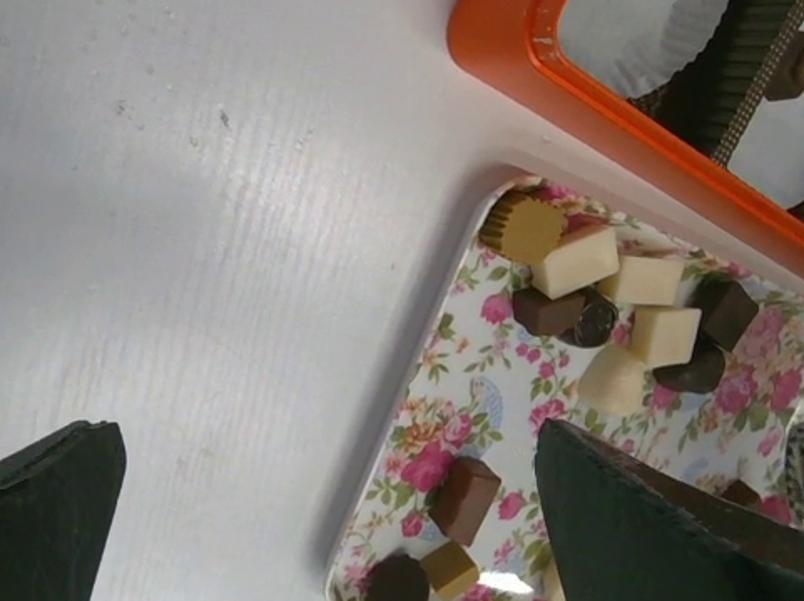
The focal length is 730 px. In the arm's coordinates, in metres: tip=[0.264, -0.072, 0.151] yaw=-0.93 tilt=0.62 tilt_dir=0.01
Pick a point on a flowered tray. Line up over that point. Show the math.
Flowered tray: pixel (490, 386)
Going straight down, the gripper lands at: (187, 261)
Gap right in the image ~ 0.131 m
Gap up in the image ~ -0.070 m
Image right, in the arm's axes = (cos(yaw), sin(yaw)) = (cos(-0.93), sin(-0.93)) = (0.598, -0.802)
Image up, in the arm's axes = (-sin(yaw), cos(yaw)) = (0.802, 0.598)
Move = gap right * image right + gap up * image up = 0.131 * (0.598, -0.802) + (-0.070) * (0.802, 0.598) = (0.022, -0.147) m
New position = tip + move = (0.264, -0.072) + (0.022, -0.147) = (0.286, -0.219) m
Length of the move = sqrt(0.022**2 + (-0.147)**2) = 0.149 m
Lined up already (within 0.02 m)? 0.149 >= 0.02, so no
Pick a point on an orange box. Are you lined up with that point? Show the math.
Orange box: pixel (495, 10)
Going straight down, the gripper lands at: (187, 261)
Gap right in the image ~ 0.104 m
Gap up in the image ~ 0.084 m
Image right, in the arm's axes = (cos(yaw), sin(yaw)) = (cos(-0.93), sin(-0.93)) = (0.598, -0.802)
Image up, in the arm's axes = (-sin(yaw), cos(yaw)) = (0.802, 0.598)
Move = gap right * image right + gap up * image up = 0.104 * (0.598, -0.802) + 0.084 * (0.802, 0.598) = (0.130, -0.033) m
New position = tip + move = (0.264, -0.072) + (0.130, -0.033) = (0.394, -0.105) m
Length of the move = sqrt(0.130**2 + (-0.033)**2) = 0.134 m
Lined up (within 0.02 m)? 0.134 >= 0.02, so no
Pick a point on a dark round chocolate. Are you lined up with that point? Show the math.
Dark round chocolate: pixel (396, 591)
Going straight down, the gripper lands at: (187, 261)
Gap right in the image ~ 0.080 m
Gap up in the image ~ -0.161 m
Image right, in the arm's axes = (cos(yaw), sin(yaw)) = (cos(-0.93), sin(-0.93)) = (0.598, -0.802)
Image up, in the arm's axes = (-sin(yaw), cos(yaw)) = (0.802, 0.598)
Move = gap right * image right + gap up * image up = 0.080 * (0.598, -0.802) + (-0.161) * (0.802, 0.598) = (-0.081, -0.160) m
New position = tip + move = (0.264, -0.072) + (-0.081, -0.160) = (0.183, -0.232) m
Length of the move = sqrt((-0.081)**2 + (-0.160)**2) = 0.179 m
Lined up (within 0.02 m)? 0.179 >= 0.02, so no
